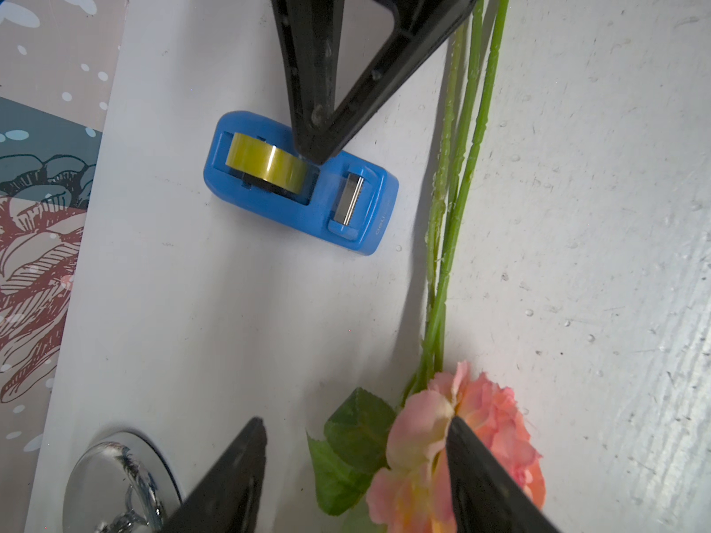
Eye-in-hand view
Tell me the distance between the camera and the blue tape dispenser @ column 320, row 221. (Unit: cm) 18.1 centimeters
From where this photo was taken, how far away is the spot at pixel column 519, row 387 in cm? 16.7 centimeters
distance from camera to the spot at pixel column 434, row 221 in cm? 17.1 centimeters
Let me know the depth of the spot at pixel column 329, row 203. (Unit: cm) 18.0 centimeters
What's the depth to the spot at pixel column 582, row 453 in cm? 15.6 centimeters
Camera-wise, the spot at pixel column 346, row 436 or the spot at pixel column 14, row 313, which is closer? the spot at pixel column 346, row 436
